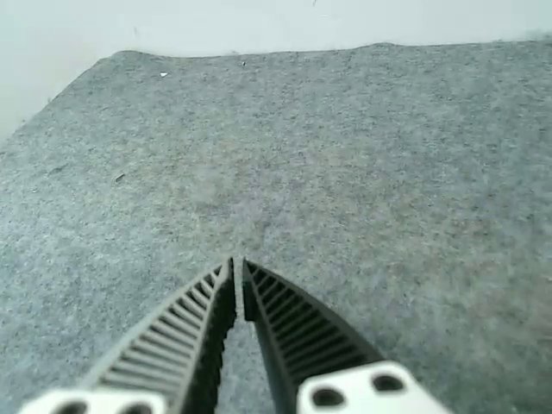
What's the depth of the surface at <461, 153> in this frame? Answer: Depth: 267 mm.
For this image, is the camera closer to the surface at <272, 335> or not, when compared with the surface at <489, 243>? (Y/N) Answer: Y.
Determine whether the surface at <401, 323> or the surface at <390, 242> is closer to the camera. Answer: It looks like the surface at <401, 323> is nearer.
distance from camera to the surface at <362, 257>? Answer: That's 226 mm.
